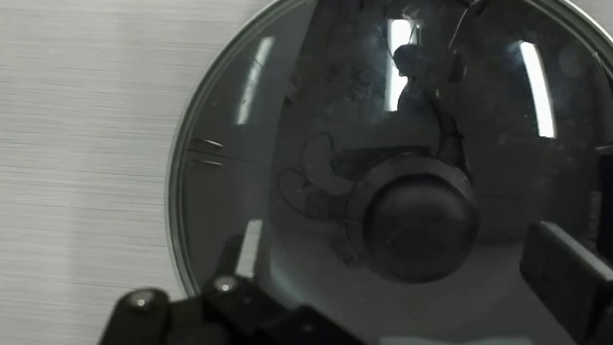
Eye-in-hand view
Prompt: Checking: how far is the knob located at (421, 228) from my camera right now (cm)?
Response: 18.4 cm

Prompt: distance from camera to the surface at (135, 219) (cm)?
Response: 36.7 cm

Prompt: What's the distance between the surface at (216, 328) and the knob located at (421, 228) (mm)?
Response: 101 mm

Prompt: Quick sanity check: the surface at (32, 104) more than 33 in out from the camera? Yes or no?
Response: no

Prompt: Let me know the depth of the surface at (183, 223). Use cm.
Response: 25.1 cm

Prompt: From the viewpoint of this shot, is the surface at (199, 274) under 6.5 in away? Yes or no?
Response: no

